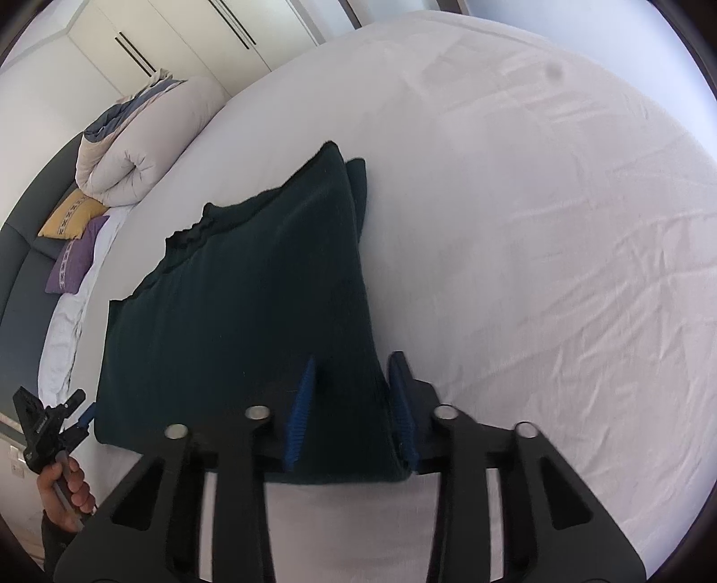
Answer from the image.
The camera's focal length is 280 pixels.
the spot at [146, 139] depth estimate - 26.7 inches.
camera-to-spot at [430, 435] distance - 2.6 inches.
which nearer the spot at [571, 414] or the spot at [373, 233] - The spot at [571, 414].
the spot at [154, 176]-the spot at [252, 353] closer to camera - The spot at [252, 353].
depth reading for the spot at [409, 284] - 6.1 inches.
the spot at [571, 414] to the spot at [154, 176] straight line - 45.4 inches.
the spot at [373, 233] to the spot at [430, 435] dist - 5.6 inches.
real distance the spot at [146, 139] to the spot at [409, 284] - 42.0 inches.
